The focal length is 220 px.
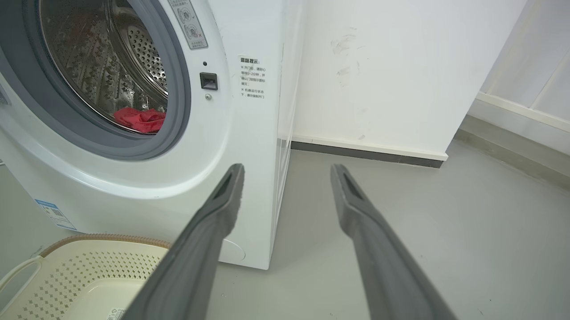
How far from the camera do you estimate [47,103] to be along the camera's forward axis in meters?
0.382

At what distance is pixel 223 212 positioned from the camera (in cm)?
8.2

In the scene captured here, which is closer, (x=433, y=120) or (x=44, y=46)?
(x=44, y=46)

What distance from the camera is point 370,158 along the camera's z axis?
3.299ft

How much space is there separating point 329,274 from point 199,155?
460 millimetres

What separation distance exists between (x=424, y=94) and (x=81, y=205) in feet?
3.633

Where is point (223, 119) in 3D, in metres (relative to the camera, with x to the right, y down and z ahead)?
(-0.090, -0.057, 0.323)

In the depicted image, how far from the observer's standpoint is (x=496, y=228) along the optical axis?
28.14 inches

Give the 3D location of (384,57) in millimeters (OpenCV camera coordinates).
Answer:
(350, -352, 757)

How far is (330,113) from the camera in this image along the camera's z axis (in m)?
0.919

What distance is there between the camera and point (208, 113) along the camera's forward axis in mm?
328

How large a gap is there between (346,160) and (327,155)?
90 millimetres

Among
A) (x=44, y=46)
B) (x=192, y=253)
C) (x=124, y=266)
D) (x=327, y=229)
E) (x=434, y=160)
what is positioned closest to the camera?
(x=192, y=253)

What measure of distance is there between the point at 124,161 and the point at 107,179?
0.276 ft

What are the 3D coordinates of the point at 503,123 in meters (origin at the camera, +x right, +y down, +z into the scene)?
(1.236, -0.192, 1.181)

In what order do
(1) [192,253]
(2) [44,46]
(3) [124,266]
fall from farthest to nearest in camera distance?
(3) [124,266] > (2) [44,46] > (1) [192,253]

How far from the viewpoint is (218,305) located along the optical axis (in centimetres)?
49.1

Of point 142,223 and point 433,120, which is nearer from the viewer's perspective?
point 142,223

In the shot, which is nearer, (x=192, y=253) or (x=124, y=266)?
(x=192, y=253)

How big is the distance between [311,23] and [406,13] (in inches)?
11.77

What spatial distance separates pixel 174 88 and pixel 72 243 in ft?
1.423

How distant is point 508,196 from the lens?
85.0 cm

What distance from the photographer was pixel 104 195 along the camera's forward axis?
45.5 centimetres
